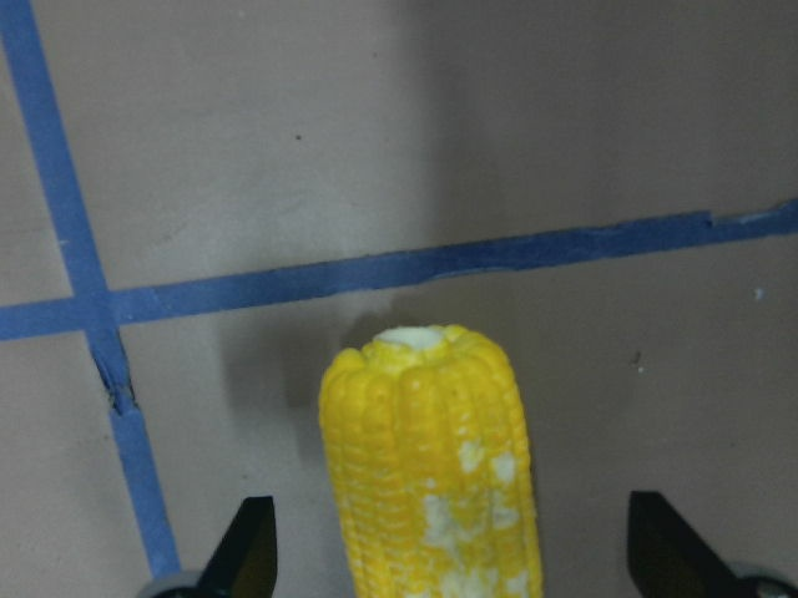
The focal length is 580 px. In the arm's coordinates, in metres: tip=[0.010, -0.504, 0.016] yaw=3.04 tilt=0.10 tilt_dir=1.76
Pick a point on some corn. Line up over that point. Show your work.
Corn: pixel (422, 414)
Spot straight below the gripper: (447, 508)
Offset right in the image ≈ -0.008 m
Offset up in the image ≈ 0.038 m
Image right, in the arm's axes = (cos(yaw), sin(yaw)) = (cos(3.04), sin(3.04)) = (-0.995, 0.101)
Image up, in the arm's axes = (-sin(yaw), cos(yaw)) = (-0.101, -0.995)
Move = offset right * image right + offset up * image up = -0.008 * (-0.995, 0.101) + 0.038 * (-0.101, -0.995) = (0.004, -0.039) m
Goal = tip + move = (0.010, -0.504) + (0.004, -0.039) = (0.014, -0.543) m
Distance to move = sqrt(0.004^2 + (-0.039)^2) = 0.039 m
Lined up before the move (within 0.02 m)? 0.039 >= 0.02, so no
